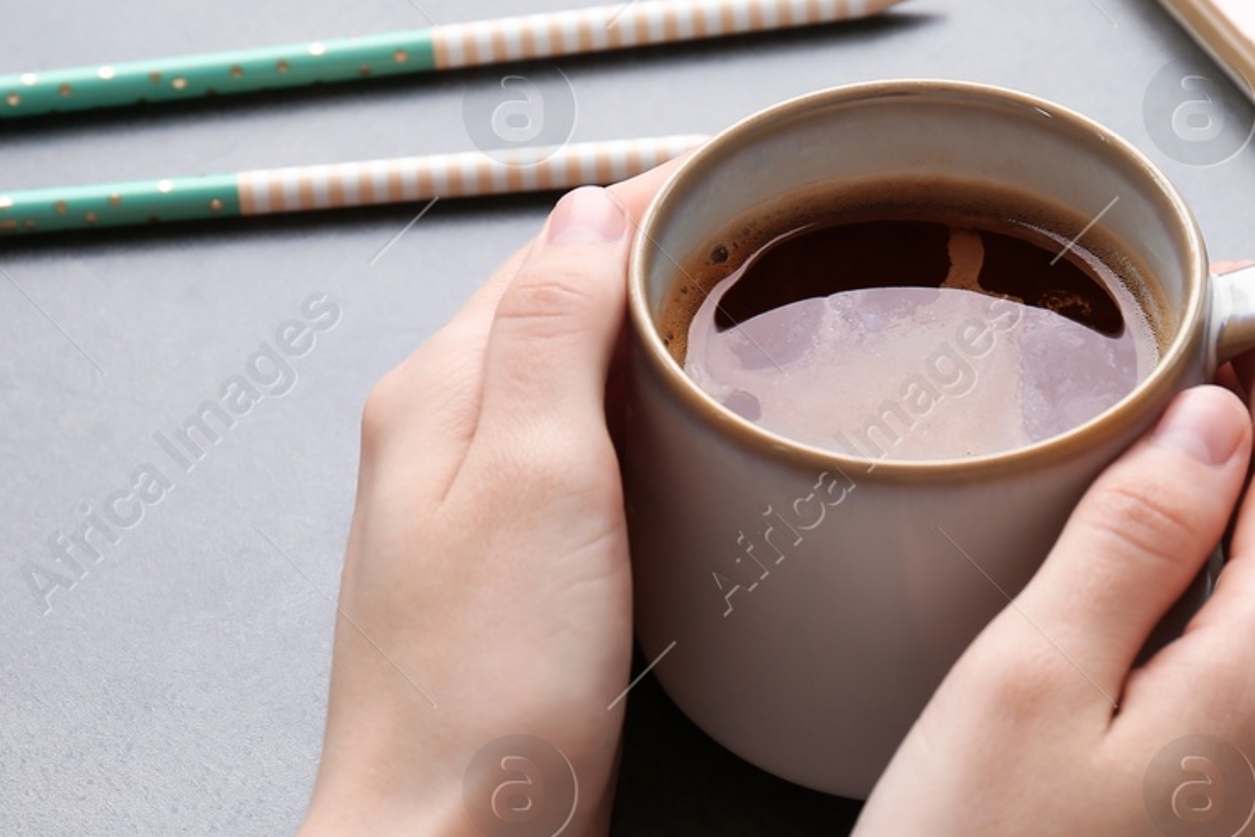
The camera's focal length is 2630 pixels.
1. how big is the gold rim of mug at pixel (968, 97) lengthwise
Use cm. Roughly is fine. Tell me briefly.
I'd guess 7cm.
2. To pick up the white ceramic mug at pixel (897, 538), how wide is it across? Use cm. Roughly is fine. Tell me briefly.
My estimate is 9cm.
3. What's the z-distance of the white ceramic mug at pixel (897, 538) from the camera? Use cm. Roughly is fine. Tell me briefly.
Its depth is about 33cm.
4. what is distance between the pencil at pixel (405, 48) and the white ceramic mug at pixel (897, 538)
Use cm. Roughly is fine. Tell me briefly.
Approximately 19cm.
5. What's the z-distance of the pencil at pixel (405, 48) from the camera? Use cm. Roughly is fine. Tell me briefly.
Roughly 48cm.
